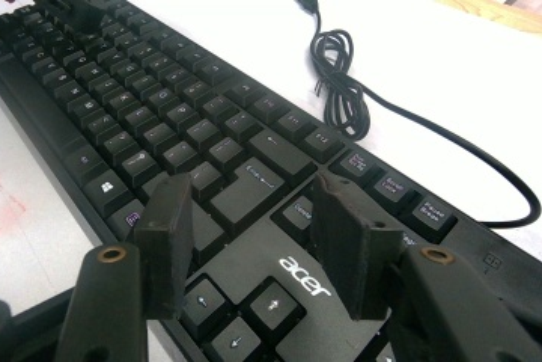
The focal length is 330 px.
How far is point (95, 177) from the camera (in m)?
0.163
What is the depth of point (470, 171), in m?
0.183
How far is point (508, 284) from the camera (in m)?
0.125
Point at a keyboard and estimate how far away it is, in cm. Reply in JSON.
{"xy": [136, 109], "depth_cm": 19.1}
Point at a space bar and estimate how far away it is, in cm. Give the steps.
Location: (60, 134)
Edges: (18, 122), (47, 96)
Span in the image = sqrt((47 - 18)^2 + (122 - 96)^2) = 39 px
Real span: about 2.3 cm
Depth = focal length * real span / span in the image = 330 * 2.3 / 39 = 19.5 cm
